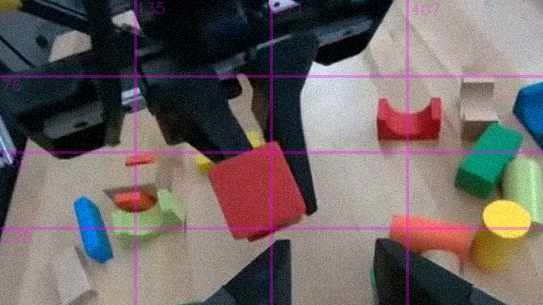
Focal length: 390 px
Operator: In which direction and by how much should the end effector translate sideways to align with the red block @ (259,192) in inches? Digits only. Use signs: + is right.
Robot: -0.9
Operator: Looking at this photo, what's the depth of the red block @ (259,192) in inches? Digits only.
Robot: 5.7
